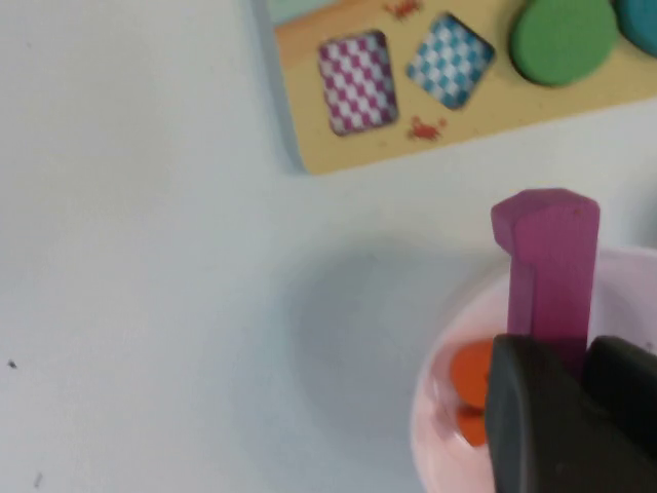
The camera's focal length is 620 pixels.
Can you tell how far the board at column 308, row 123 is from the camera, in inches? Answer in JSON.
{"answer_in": 8.7}

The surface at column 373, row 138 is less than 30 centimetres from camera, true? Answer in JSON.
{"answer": true}

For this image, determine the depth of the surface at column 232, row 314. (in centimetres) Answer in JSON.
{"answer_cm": 23.8}

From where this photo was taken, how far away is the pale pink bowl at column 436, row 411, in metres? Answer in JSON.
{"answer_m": 0.240}

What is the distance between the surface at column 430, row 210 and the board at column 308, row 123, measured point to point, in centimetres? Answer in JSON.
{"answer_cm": 5.5}

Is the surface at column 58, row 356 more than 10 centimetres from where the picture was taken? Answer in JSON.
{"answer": true}

